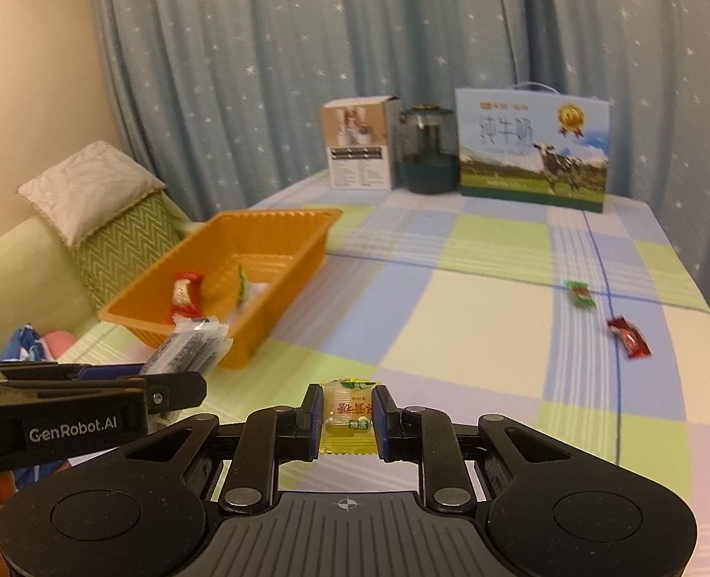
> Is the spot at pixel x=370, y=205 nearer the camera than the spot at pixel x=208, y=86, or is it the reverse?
Closer: the spot at pixel x=370, y=205
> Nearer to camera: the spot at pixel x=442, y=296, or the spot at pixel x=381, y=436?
The spot at pixel x=381, y=436 is in front.
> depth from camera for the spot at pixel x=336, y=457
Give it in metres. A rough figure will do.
Roughly 0.24 meters from the viewpoint.
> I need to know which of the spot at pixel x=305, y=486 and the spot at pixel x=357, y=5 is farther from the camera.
the spot at pixel x=357, y=5
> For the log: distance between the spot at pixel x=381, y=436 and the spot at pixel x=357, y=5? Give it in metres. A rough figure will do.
That's roughly 0.93 meters.
